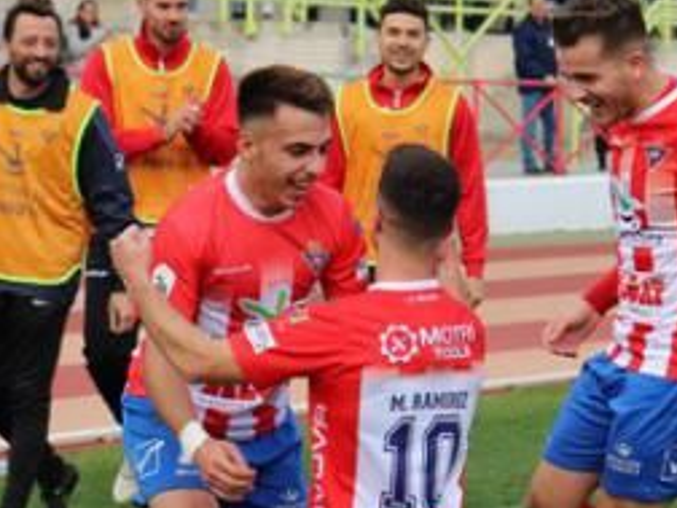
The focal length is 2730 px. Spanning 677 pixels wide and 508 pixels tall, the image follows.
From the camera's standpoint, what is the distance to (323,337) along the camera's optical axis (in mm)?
6217

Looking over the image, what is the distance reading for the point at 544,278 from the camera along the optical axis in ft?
77.8

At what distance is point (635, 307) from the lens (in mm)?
7194

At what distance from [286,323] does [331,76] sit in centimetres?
2394

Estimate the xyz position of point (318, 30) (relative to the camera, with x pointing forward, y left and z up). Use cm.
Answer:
(3059, 23, 250)

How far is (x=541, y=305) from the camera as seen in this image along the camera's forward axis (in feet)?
69.1

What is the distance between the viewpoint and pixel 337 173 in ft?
36.2

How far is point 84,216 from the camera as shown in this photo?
10277 millimetres

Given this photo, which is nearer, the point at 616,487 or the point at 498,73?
the point at 616,487

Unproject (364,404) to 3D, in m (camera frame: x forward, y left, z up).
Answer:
(6.20, -0.06, -0.34)

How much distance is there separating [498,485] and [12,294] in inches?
114

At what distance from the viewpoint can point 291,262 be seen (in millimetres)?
6946

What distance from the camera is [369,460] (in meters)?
6.23

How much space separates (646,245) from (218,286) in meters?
1.15

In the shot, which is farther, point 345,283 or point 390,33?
point 390,33

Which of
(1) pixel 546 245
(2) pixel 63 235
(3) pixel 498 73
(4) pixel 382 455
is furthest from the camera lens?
(3) pixel 498 73

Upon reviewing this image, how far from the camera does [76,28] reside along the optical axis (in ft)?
87.6

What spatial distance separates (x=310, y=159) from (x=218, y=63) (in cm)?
471

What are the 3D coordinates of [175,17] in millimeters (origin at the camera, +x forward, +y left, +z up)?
(11054, 658, 957)

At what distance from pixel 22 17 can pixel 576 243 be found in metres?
18.8

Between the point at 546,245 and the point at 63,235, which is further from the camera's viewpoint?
the point at 546,245

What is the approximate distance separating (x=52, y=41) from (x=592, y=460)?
3.45 meters

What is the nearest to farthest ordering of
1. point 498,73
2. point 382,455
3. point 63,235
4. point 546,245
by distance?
1. point 382,455
2. point 63,235
3. point 546,245
4. point 498,73
